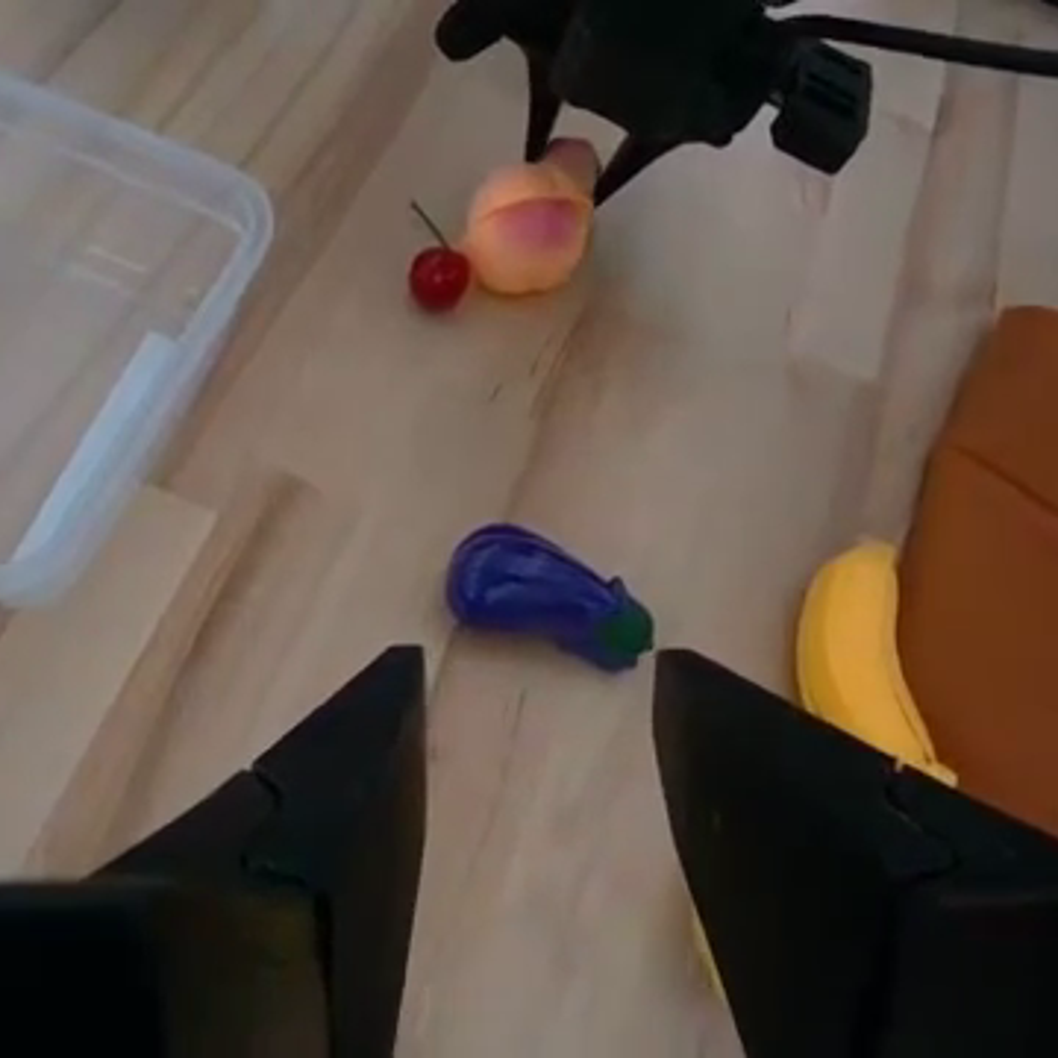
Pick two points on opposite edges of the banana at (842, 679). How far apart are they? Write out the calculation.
Physical size: about 3.6 cm
Edge pixels: (801, 690), (901, 664)
Apparent size = sqrt((901 - 801)^2 + (690 - 664)^2) = 103 px
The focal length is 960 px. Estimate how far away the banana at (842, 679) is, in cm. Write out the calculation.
Distance from the camera = focal length * physical size / apparent size = 960 * 3.6 / 103 = 33.6 cm
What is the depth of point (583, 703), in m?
0.334
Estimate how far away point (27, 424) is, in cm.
33.7
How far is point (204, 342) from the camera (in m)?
0.364
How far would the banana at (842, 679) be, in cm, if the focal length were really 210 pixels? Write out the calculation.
Distance from the camera = focal length * physical size / apparent size = 210 * 3.6 / 103 = 7.3 cm
